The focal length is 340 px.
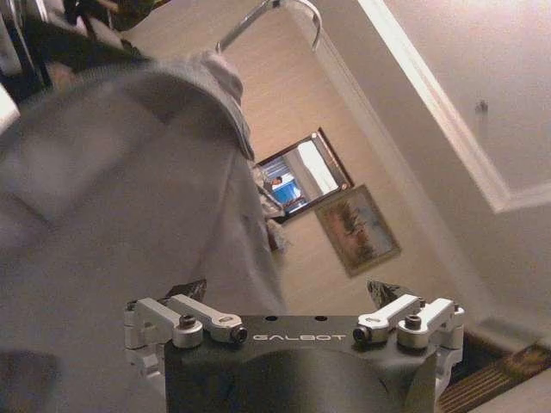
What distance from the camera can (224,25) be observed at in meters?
4.09

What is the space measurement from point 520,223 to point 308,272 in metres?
1.94

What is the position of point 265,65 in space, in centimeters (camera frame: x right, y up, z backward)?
(-7.1, 170.4, -399.0)

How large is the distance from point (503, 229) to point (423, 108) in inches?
46.45

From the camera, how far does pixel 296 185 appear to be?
12.186ft

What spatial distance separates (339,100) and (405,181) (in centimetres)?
118.0

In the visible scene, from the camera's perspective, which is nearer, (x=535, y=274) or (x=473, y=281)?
(x=535, y=274)

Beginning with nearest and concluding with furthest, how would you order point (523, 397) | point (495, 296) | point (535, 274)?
1. point (523, 397)
2. point (535, 274)
3. point (495, 296)

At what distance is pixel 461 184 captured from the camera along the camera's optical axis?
2.89 meters

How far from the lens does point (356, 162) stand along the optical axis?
12.326 feet

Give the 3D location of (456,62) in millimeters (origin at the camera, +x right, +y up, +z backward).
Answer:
(1320, 1048, -2380)

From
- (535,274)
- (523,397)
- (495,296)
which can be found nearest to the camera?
(523,397)

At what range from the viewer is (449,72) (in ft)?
8.20

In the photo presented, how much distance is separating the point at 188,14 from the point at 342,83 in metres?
2.10

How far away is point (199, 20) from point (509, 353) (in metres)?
4.68

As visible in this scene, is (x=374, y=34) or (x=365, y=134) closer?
(x=374, y=34)

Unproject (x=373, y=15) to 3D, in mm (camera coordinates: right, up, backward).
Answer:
(870, 1665, -2861)

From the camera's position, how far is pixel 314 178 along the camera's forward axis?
12.169 feet

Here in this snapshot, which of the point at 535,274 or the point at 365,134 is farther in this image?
the point at 365,134

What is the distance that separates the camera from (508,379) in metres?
2.30

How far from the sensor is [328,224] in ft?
12.05

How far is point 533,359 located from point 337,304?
5.462 feet

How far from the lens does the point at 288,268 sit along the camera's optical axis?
11.981ft
